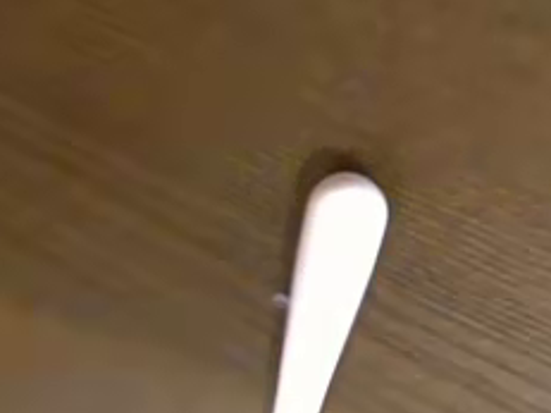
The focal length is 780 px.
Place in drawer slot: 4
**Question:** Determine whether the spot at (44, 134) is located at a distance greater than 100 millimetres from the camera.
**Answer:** yes

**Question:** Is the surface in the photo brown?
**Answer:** Yes, the surface is brown.

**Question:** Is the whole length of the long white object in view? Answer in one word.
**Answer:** No

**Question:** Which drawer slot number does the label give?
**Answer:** The label gives drawer slot 4.

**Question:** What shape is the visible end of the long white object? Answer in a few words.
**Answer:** Smooth and rounded

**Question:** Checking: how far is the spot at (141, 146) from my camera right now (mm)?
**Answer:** 237 millimetres

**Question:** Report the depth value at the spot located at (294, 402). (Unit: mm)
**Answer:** 237 millimetres

